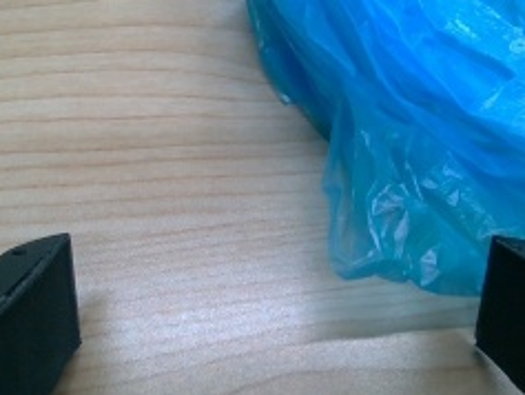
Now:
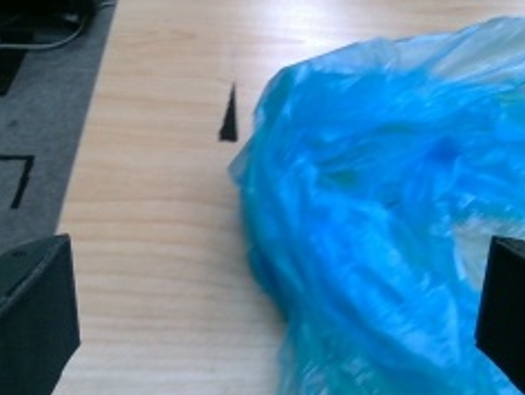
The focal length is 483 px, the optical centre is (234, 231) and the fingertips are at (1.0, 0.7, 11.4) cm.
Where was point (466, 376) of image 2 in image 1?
out of view
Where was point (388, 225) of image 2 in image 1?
out of view
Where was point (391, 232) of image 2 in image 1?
out of view
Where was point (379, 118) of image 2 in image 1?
out of view
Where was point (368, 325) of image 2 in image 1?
[463, 111]
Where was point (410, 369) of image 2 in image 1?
out of view
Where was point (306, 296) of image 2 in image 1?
[359, 84]
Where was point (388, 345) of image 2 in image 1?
[497, 138]
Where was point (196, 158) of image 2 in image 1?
out of view
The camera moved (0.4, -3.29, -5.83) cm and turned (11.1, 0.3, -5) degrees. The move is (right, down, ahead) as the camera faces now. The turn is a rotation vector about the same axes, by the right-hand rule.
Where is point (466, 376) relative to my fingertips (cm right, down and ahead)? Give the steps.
In image 1: out of view, so can't triangulate
Depth ≈ 15.1 cm
Right of the camera = (x - centre x) × depth / focal length = (466 - 234) × 15.1 / 483 = 7.3 cm
Down from the camera = (y - centre y) × depth / focal length = (376 - 231) × 15.1 / 483 = 4.5 cm
From the fingertips = (right, down, depth) - fingertips = (7.3, 4.5, 15.1) - (1.0, 0.7, 11.4) = (6.3, 3.8, 3.7) cm
Between the fingers? no
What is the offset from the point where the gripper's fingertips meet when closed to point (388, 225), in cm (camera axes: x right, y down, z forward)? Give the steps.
In image 1: out of view, so can't triangulate
Depth ≈ 19.5 cm
Right of the camera = (x - centre x) × depth / focal length = (388 - 234) × 19.5 / 483 = 6.2 cm
Down from the camera = (y - centre y) × depth / focal length = (225 - 231) × 19.5 / 483 = -0.2 cm
From the fingertips = (right, down, depth) - fingertips = (6.2, -0.2, 19.5) - (1.0, 0.7, 11.4) = (5.2, -0.9, 8.1) cm
Between the fingers? no
